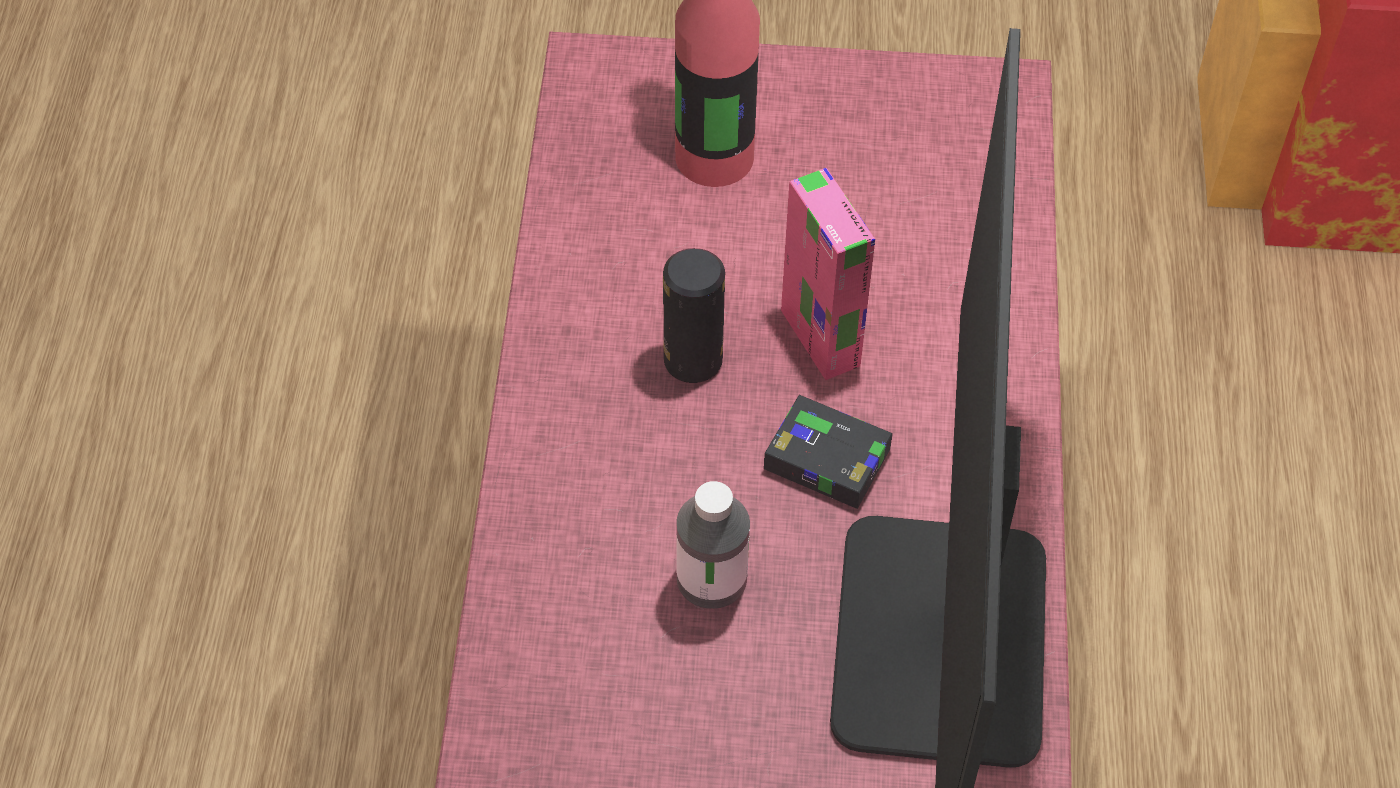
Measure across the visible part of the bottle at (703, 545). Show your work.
True size ~ 5.8 cm
Edges: (676, 545), (748, 545)
Apparent size = 748 - 676 = 72 px
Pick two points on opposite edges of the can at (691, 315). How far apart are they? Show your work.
True size ~ 5.2 cm
Edges: (663, 315), (723, 315)
Apparent size = 723 - 663 = 60 px
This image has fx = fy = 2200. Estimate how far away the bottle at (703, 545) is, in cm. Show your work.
Distance = focal length * true size / apparent size = 2200 * 5.8 / 72 = 177.2 cm
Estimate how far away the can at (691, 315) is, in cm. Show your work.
Distance = focal length * true size / apparent size = 2200 * 5.2 / 60 = 190.7 cm
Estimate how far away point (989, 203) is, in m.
1.663
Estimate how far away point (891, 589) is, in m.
1.842
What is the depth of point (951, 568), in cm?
169.9
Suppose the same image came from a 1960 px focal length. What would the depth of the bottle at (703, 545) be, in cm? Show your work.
Distance = focal length * true size / apparent size = 1960 * 5.8 / 72 = 157.9 cm
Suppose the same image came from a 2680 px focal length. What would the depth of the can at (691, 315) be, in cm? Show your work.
Distance = focal length * true size / apparent size = 2680 * 5.2 / 60 = 232.3 cm
